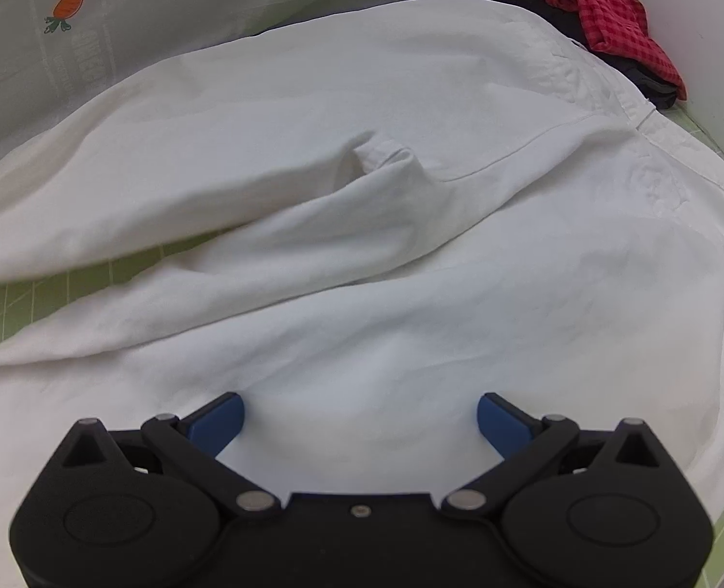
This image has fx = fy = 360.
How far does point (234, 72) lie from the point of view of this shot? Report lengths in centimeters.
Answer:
approx. 25.0cm
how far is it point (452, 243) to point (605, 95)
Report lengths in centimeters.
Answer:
approx. 25.1cm
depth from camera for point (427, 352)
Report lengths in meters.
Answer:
approx. 0.144m
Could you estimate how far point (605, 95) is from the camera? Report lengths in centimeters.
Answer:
approx. 24.0cm
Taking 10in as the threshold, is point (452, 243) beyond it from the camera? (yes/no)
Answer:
no
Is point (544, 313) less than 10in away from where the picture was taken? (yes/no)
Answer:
yes
